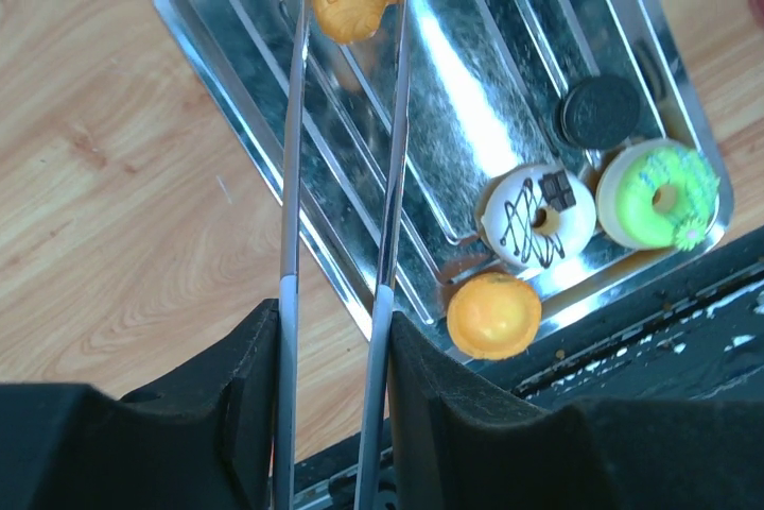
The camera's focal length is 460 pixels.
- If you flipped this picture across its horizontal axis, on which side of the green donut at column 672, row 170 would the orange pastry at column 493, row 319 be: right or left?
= left
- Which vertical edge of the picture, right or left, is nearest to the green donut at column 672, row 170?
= right
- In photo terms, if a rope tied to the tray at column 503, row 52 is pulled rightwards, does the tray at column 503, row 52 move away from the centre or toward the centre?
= away from the centre
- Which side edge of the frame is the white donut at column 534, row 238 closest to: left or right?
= right
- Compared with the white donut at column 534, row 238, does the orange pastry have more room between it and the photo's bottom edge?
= no
